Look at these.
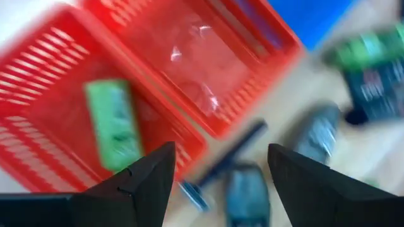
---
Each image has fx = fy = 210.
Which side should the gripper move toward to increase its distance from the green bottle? Left
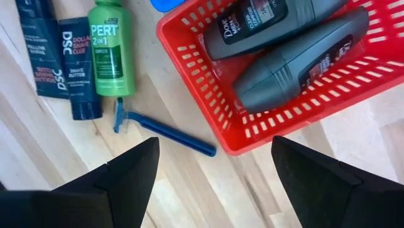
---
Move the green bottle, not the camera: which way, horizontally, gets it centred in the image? Right
